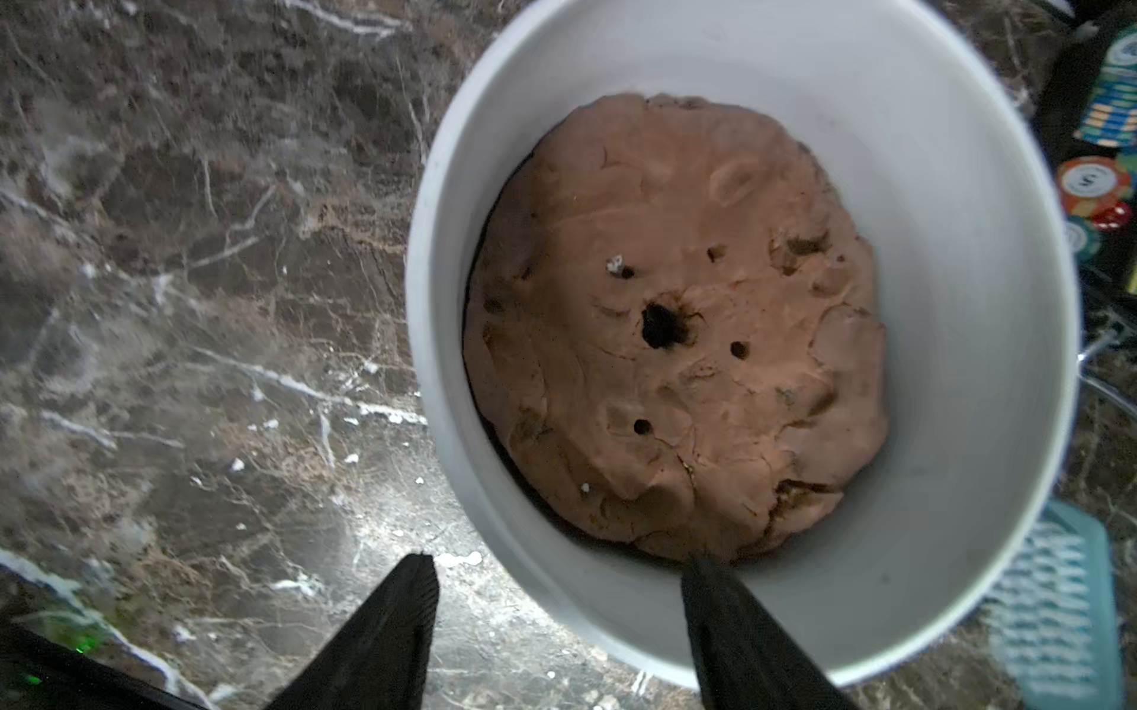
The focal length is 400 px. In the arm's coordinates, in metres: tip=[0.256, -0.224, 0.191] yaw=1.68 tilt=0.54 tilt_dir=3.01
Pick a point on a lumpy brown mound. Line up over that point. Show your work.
Lumpy brown mound: pixel (673, 348)
Spot straight below the gripper: (522, 438)
Error right in the picture ≈ 0.051 m
Error up in the picture ≈ 0.052 m
Picture right, in the arm's axes = (cos(yaw), sin(yaw)) = (cos(1.68), sin(1.68)) = (-0.109, 0.994)
Picture up, in the arm's axes = (-sin(yaw), cos(yaw)) = (-0.994, -0.109)
Move = error right × picture right + error up × picture up = 0.051 × (-0.109, 0.994) + 0.052 × (-0.994, -0.109) = (-0.057, 0.045) m
Target = tip + move = (0.256, -0.224) + (-0.057, 0.045) = (0.199, -0.179) m
Distance to move = √((-0.057)² + 0.045²) = 0.073 m
Lined up already (within 0.02 m)? 0.073 ≥ 0.02, so no
